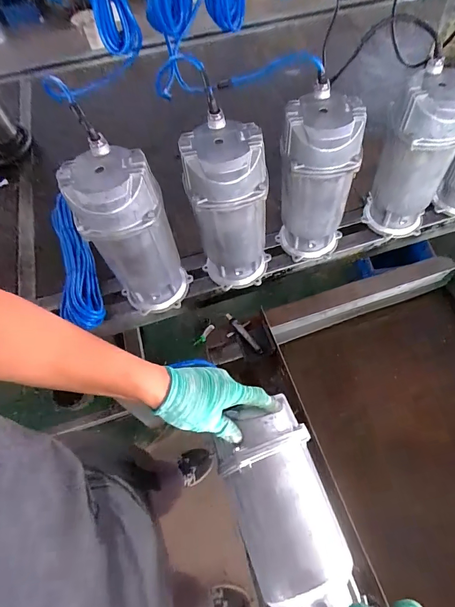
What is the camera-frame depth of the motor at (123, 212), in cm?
63.0
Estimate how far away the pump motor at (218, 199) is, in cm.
64.6
